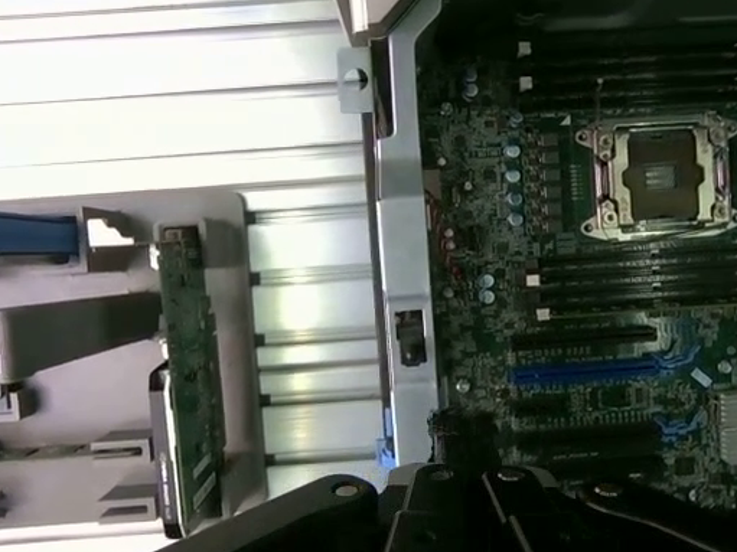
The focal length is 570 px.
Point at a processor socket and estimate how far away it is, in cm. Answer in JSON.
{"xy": [661, 176], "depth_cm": 34.7}
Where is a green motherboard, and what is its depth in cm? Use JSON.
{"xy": [674, 340], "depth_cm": 35.3}
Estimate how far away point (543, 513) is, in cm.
9.2
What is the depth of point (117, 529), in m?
0.37
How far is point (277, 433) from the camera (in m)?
0.37
